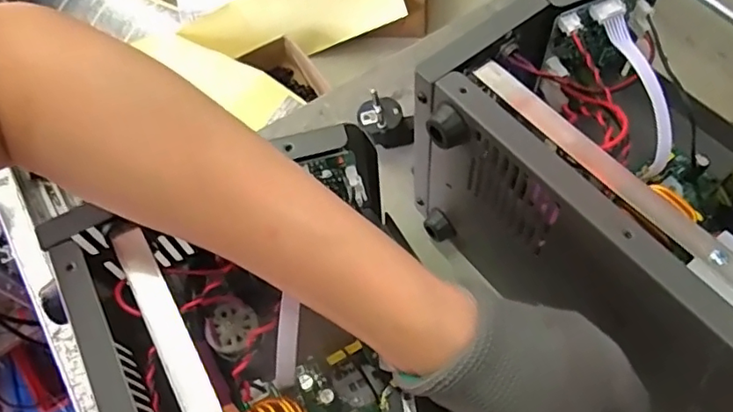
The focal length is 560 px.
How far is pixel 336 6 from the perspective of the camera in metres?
0.581

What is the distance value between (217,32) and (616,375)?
51.8 centimetres

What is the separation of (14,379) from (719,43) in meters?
1.174

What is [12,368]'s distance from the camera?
100.8cm

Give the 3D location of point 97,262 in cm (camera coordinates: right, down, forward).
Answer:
(-14.9, 3.1, 31.1)

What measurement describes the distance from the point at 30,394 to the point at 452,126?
104.2 cm

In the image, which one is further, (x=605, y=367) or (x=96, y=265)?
(x=96, y=265)

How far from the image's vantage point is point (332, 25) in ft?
1.943

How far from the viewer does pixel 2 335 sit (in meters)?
0.799

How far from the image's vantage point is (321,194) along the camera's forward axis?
225 mm

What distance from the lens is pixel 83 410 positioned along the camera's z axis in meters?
0.377

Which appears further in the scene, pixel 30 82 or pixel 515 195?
pixel 515 195

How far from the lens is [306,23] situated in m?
0.592

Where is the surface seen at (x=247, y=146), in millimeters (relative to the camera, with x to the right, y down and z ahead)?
(-49, -24, 231)

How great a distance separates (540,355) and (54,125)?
21.0 centimetres

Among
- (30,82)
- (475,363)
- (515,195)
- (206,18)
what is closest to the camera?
(475,363)

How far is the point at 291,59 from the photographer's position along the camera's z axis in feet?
1.922

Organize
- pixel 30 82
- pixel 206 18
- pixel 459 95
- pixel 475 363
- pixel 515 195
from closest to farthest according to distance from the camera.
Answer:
pixel 475 363 < pixel 30 82 < pixel 459 95 < pixel 515 195 < pixel 206 18

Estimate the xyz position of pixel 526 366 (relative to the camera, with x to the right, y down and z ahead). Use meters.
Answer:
(0.061, 0.061, 0.206)

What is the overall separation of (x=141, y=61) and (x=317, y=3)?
0.371 metres

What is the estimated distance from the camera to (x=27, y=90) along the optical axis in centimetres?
22.2

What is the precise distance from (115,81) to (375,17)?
1.301 feet
